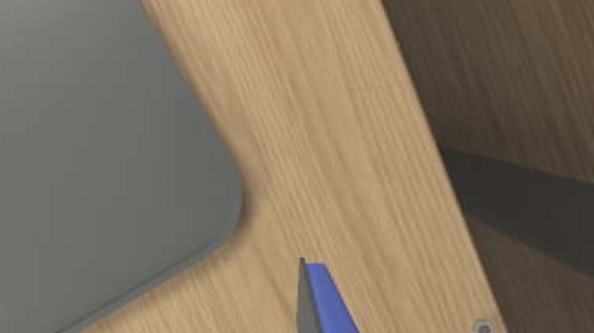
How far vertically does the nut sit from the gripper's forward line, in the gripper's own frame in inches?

down: 6.1 inches

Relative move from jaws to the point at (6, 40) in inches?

left: 4.0 inches, up: 0.2 inches, forward: 9.6 inches

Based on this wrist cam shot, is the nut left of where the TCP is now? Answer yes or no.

no

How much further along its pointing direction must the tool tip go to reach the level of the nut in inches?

9.0 inches

